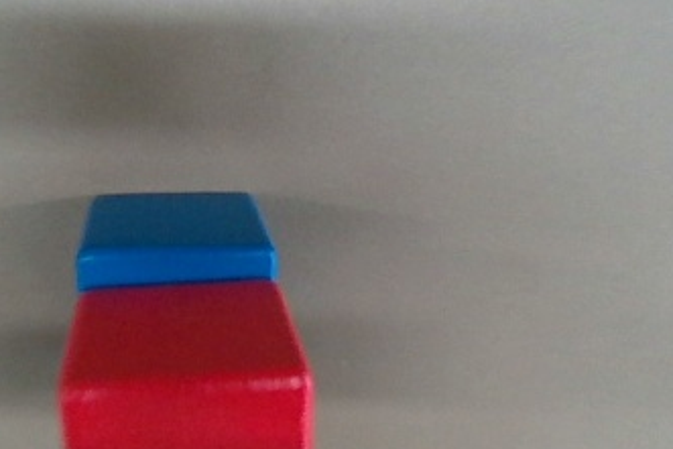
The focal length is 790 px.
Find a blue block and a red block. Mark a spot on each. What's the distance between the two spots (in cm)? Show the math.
Blue block: pixel (147, 238), depth ≈ 19.9 cm
Red block: pixel (188, 376), depth ≈ 15.2 cm
Offset across the image ≈ 3.1 cm
Depth offset = 19.9 − 15.2 = 4.7 cm
Distance = √(offset across the image² + depth offset²) = √(3.1² + 4.7²) = 5.6 cm
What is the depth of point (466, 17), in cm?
22.2
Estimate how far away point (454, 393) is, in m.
0.267
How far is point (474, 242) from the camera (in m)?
0.248
